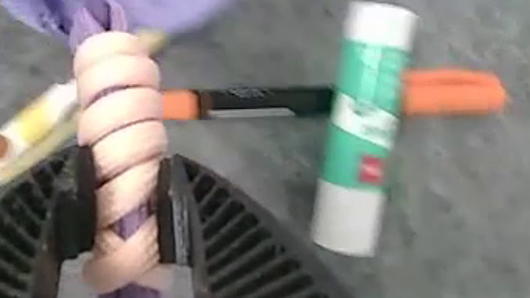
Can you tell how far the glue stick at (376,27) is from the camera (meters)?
0.229 m

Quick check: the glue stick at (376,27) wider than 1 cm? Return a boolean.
True

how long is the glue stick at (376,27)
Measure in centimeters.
8.2 cm

